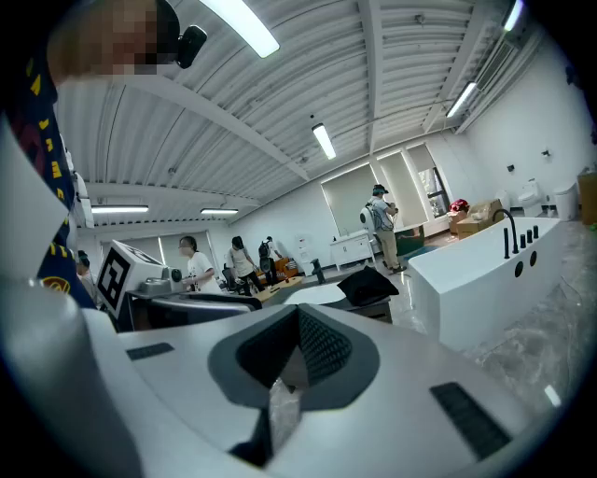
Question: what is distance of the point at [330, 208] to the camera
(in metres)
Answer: 4.11

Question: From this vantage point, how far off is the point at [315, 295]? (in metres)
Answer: 0.87

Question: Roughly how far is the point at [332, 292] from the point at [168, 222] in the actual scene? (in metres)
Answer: 4.86

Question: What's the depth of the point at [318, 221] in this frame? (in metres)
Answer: 4.24

